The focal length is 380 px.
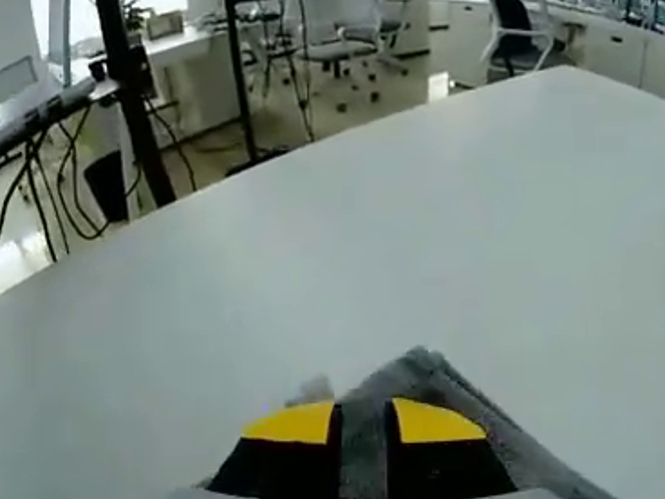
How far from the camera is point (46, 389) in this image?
0.176 meters

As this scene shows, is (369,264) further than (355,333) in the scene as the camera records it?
Yes

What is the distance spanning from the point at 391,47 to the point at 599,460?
3.704 m

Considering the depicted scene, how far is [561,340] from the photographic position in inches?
6.84

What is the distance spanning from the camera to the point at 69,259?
0.904ft

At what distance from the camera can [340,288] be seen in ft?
0.739

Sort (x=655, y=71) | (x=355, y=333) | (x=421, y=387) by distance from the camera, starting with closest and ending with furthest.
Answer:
(x=421, y=387) < (x=355, y=333) < (x=655, y=71)

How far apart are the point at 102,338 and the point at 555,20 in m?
2.859

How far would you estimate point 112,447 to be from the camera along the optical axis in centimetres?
15.1

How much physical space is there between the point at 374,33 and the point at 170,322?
9.258 feet

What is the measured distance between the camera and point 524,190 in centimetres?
28.3

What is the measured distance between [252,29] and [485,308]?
1.875 metres

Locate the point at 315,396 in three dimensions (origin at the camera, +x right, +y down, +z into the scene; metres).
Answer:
(-0.009, 0.070, 0.171)

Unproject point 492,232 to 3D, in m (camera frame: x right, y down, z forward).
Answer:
(0.111, -0.011, 0.249)

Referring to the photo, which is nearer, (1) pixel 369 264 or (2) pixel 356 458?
(2) pixel 356 458

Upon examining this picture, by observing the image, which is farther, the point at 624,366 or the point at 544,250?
the point at 544,250

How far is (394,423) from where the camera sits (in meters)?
0.098

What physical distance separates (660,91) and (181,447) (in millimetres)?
2521

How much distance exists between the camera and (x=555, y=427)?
0.139m

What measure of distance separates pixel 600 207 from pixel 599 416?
19.2cm

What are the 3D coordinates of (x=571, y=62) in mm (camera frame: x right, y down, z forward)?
(1405, -1096, 1721)

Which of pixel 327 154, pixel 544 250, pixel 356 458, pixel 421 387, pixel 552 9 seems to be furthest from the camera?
pixel 552 9

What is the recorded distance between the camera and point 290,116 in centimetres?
250.5
